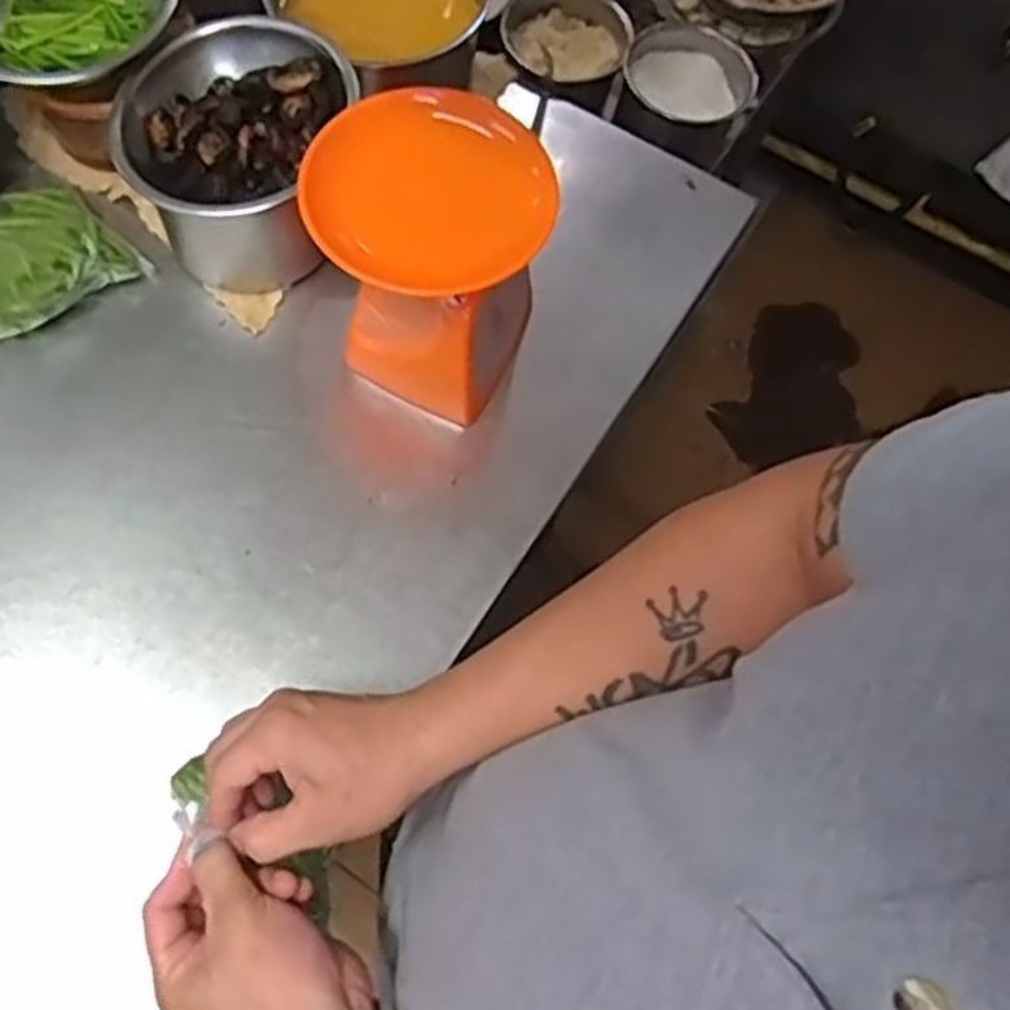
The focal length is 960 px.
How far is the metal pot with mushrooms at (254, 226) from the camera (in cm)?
72.5
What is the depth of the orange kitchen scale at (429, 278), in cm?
67.1
